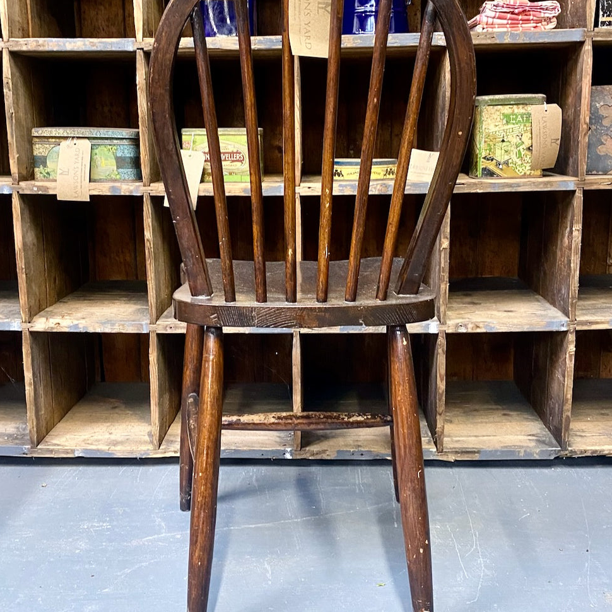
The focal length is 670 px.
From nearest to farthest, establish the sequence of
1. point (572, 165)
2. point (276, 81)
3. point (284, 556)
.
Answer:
point (284, 556), point (572, 165), point (276, 81)

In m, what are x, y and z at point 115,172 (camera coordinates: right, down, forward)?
(-0.50, -0.35, 1.74)

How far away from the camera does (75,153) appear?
65.5 inches

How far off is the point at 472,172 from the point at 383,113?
0.47 m

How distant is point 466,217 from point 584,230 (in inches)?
15.1

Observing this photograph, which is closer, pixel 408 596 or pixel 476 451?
pixel 408 596

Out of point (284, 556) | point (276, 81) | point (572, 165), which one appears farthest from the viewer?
point (276, 81)

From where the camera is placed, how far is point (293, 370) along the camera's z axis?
1774 millimetres

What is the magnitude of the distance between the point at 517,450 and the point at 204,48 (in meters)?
1.29

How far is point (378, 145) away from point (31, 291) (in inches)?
44.5

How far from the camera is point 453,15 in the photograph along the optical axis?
95 centimetres

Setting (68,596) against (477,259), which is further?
(477,259)

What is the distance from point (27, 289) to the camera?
1.72 metres

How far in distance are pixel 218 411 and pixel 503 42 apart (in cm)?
112

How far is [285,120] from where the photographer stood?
0.98 m

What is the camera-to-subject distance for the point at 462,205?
215 cm

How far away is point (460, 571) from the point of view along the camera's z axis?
1356mm

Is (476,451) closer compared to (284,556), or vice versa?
(284,556)

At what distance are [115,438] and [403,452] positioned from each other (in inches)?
38.6

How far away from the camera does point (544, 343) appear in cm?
190

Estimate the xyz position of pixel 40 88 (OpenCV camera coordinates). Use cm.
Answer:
(-73, -60, 181)

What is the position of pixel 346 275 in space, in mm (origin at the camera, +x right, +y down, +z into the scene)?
(80, -61, 1324)

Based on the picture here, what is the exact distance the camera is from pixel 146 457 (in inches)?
71.7
